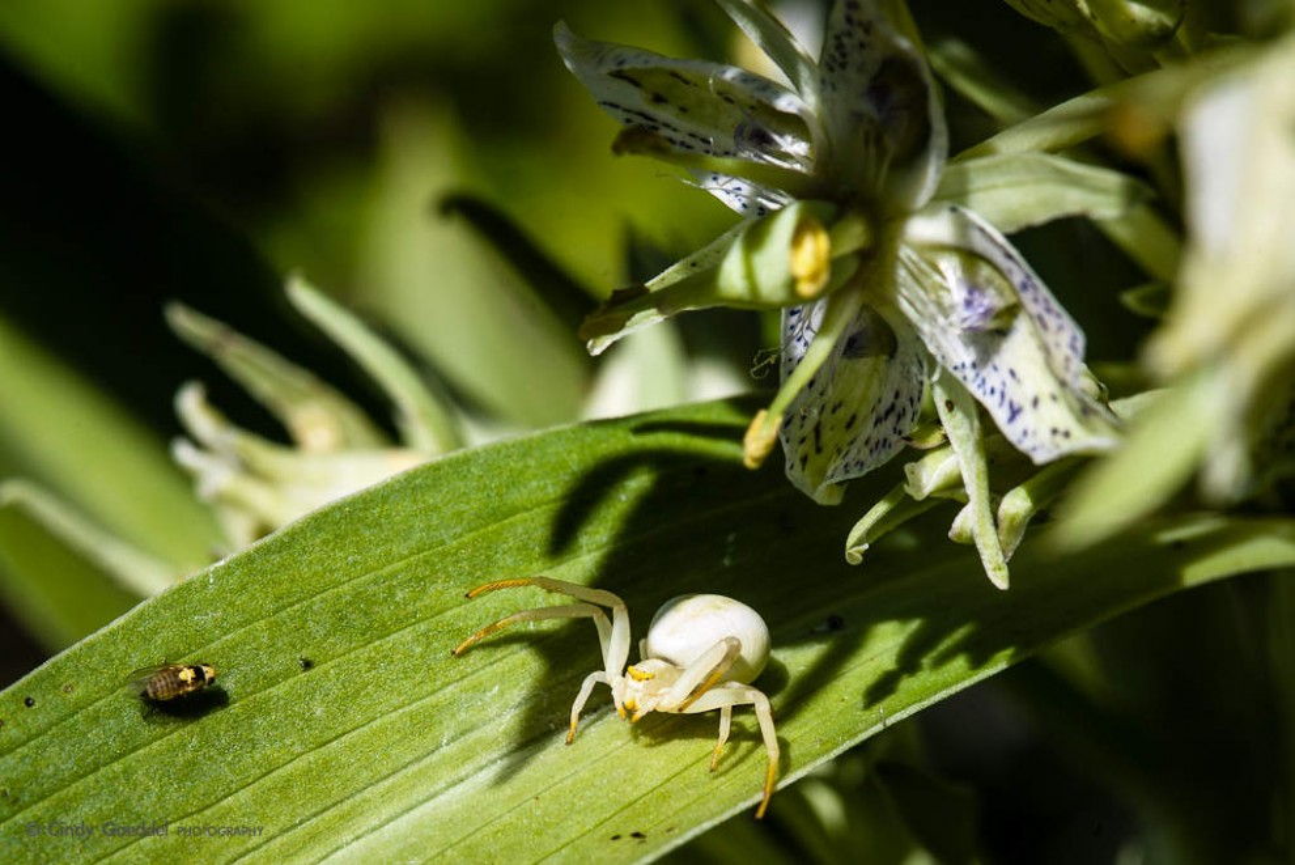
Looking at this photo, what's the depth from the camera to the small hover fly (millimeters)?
129 mm
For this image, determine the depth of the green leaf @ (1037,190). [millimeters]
120 mm
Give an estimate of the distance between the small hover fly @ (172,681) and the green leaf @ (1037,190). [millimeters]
59 mm
